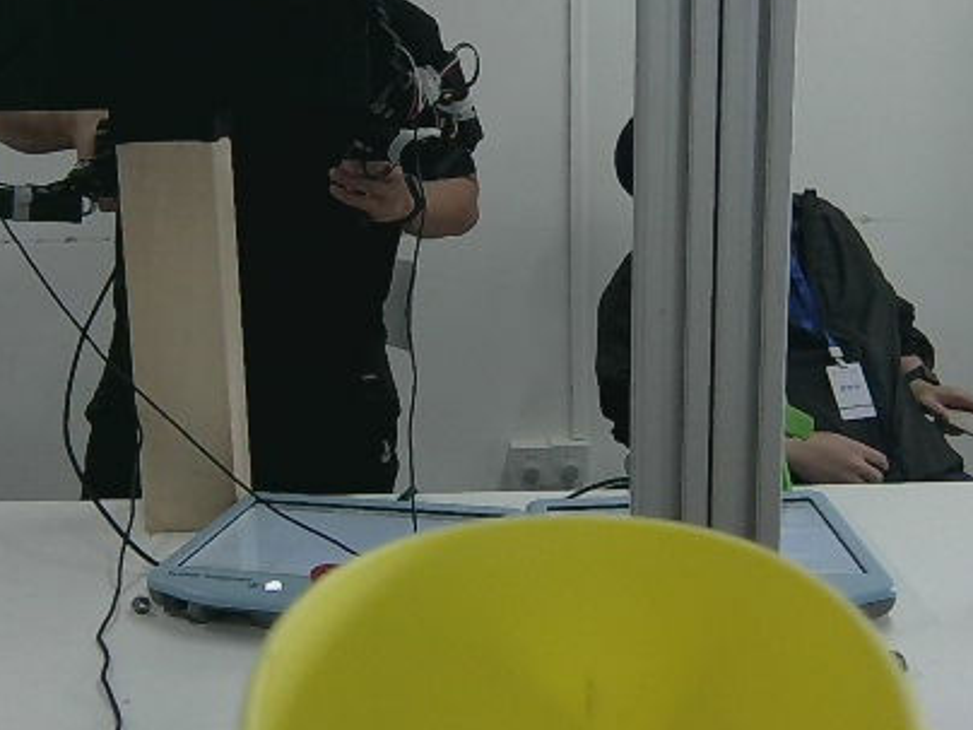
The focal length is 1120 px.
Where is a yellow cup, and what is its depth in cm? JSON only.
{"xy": [499, 673], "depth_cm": 14.9}
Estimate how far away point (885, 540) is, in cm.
109.3
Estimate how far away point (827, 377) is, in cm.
167.8
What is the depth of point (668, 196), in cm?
46.5
